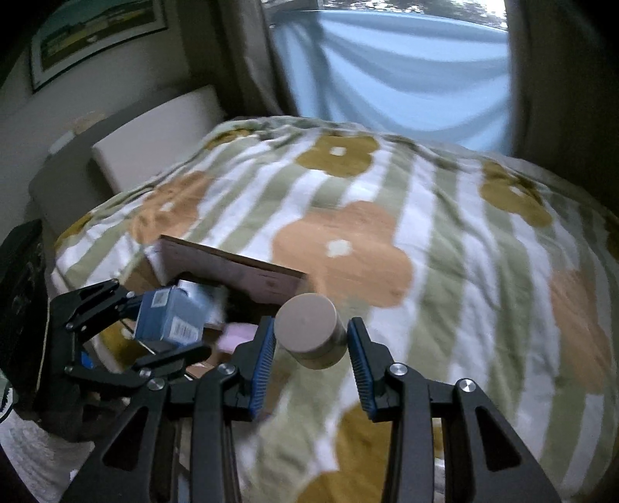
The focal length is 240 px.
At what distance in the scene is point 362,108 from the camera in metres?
0.91

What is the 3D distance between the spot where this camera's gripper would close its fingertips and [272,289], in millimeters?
202

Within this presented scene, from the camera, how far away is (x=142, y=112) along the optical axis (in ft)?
2.12

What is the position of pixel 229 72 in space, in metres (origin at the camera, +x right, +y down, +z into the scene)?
(-0.407, -0.971, 0.857)

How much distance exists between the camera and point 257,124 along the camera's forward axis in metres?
0.79

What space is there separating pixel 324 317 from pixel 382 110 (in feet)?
3.58

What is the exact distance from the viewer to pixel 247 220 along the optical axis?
0.52 meters

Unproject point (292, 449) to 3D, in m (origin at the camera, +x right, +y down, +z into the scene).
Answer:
(-0.020, 0.220, 0.220)

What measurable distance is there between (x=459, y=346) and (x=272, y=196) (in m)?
0.50

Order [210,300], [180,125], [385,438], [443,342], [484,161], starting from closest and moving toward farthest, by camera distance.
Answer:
[385,438], [443,342], [210,300], [484,161], [180,125]

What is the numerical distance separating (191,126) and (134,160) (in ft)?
1.03

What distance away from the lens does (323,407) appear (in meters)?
0.26

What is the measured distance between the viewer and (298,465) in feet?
0.66

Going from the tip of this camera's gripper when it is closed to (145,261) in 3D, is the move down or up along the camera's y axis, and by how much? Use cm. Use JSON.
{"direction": "up", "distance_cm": 4.1}

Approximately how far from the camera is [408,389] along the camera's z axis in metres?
0.06

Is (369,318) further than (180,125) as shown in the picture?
No

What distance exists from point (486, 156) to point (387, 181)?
0.41 metres

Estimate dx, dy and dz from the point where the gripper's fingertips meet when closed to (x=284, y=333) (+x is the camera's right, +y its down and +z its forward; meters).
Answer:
(-0.012, -0.005, -0.023)

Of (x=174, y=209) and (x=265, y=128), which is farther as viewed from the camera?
(x=265, y=128)

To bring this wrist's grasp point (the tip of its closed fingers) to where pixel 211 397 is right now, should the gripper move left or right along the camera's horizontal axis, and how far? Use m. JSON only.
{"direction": "left", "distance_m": 0.031}

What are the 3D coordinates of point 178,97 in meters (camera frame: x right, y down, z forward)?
(-0.576, -0.737, 0.732)

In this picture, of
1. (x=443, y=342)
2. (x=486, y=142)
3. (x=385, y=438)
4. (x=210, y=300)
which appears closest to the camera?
(x=385, y=438)

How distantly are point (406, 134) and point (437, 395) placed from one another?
1.10 meters

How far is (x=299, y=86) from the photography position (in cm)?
93.9

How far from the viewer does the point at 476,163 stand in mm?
522

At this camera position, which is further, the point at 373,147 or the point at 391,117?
the point at 391,117

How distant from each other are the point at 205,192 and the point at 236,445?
607 millimetres
